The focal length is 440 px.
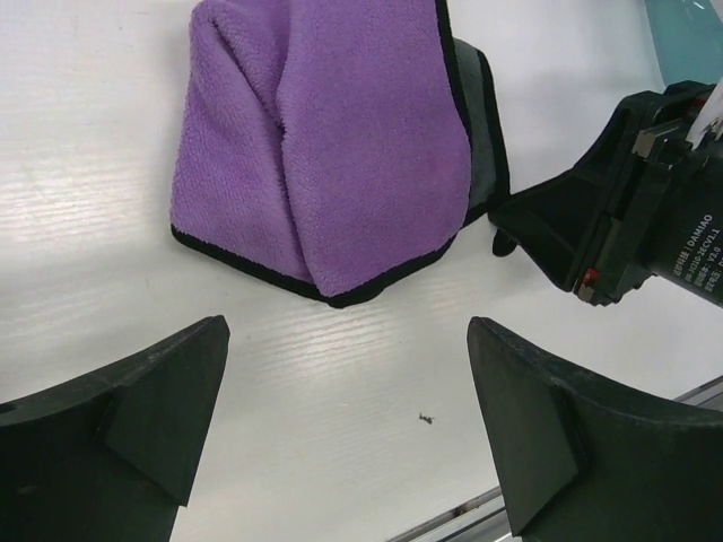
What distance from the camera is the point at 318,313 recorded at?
24.7cm

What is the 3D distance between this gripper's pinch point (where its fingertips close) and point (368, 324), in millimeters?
113

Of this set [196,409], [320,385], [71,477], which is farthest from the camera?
[320,385]

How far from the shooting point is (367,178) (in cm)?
23.0

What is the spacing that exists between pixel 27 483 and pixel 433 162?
22.7 centimetres

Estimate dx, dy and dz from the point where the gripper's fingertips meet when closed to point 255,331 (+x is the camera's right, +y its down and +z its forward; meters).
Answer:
(-0.052, 0.012, 0.084)

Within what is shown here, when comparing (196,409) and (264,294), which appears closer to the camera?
(196,409)

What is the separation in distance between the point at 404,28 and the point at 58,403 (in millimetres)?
231

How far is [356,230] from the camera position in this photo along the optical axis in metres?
0.229

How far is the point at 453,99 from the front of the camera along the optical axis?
25.3 centimetres

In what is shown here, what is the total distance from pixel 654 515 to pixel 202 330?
0.113 metres

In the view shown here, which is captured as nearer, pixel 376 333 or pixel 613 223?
pixel 613 223

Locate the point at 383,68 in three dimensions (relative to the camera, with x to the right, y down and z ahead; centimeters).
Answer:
(1.0, -10.9, 22.9)

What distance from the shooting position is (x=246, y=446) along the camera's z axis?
0.776 ft

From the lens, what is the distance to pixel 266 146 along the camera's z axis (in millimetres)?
198

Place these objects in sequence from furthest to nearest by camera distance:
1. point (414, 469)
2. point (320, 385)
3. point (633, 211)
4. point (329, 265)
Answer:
point (414, 469) > point (320, 385) > point (329, 265) > point (633, 211)

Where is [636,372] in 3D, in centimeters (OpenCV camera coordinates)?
(23.0, 8.0, 37.0)

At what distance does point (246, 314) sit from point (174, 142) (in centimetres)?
9.1

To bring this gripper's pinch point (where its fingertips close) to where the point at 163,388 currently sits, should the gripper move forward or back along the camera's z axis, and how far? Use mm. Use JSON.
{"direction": "back", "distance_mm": 46}

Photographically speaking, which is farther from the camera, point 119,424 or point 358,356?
point 358,356

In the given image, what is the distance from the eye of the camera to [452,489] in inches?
11.73

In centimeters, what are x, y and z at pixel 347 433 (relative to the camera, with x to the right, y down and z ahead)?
(-1.0, 9.2, 26.1)

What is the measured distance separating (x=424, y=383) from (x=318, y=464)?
0.266 ft

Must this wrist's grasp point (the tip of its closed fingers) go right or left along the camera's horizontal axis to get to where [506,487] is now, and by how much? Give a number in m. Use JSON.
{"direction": "right", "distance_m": 0.043}

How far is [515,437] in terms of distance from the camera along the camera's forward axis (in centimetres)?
10.7

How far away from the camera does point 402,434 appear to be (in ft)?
0.912

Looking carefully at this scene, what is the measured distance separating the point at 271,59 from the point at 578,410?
18.8 centimetres
